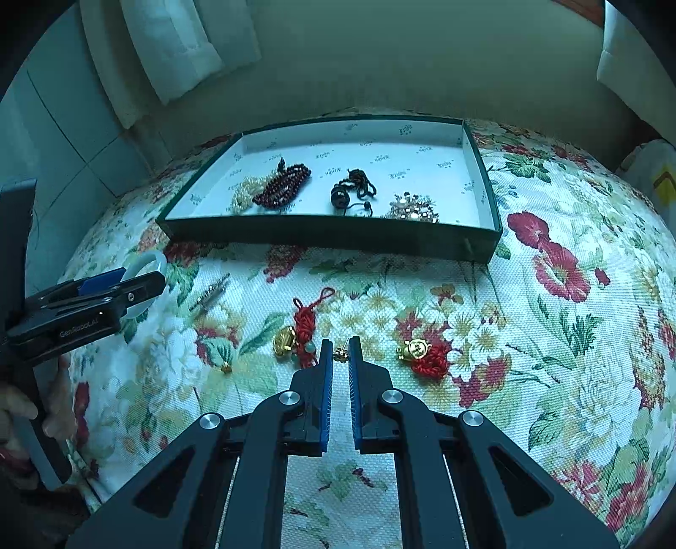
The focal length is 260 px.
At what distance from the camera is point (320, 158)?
29.9 cm

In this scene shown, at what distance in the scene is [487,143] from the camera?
317 mm

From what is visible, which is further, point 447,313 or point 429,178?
point 429,178

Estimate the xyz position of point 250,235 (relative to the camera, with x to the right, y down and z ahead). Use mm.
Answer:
(-81, -42, 218)

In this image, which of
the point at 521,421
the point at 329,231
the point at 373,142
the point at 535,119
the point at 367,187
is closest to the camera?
the point at 521,421

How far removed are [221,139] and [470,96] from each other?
22.81 inches

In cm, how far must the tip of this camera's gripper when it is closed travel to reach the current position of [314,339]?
3.9

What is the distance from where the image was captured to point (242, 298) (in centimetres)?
19.3

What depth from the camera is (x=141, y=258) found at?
18.9 centimetres

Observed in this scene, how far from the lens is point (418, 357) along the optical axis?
5.46 inches

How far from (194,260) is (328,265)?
142 mm

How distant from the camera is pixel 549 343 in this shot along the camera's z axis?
0.423ft

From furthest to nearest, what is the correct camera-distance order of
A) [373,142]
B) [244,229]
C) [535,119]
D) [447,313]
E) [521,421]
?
1. [535,119]
2. [373,142]
3. [244,229]
4. [447,313]
5. [521,421]

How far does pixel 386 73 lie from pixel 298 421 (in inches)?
23.30

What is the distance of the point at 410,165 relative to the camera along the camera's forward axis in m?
0.259

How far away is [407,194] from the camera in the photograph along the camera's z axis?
0.693ft

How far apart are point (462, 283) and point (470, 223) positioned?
6.4cm

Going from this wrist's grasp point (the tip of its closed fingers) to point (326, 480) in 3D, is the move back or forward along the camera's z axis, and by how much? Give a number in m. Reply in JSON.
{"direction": "back", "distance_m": 0.018}

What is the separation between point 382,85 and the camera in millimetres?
427

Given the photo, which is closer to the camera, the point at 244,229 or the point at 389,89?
the point at 244,229

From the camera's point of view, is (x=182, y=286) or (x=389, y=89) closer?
(x=182, y=286)

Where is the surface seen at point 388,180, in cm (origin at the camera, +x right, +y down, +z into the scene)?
(4.8, -10.3, 24.7)

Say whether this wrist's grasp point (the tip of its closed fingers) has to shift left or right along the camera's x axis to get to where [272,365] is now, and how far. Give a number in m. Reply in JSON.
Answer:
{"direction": "left", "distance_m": 0.045}

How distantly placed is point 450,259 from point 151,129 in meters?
0.901

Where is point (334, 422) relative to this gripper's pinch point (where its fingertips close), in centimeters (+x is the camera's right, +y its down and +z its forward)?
(-0.5, 4.2, 0.2)

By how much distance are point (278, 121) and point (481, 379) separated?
639 millimetres

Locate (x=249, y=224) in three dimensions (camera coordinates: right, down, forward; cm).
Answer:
(-7.7, -4.9, 20.4)
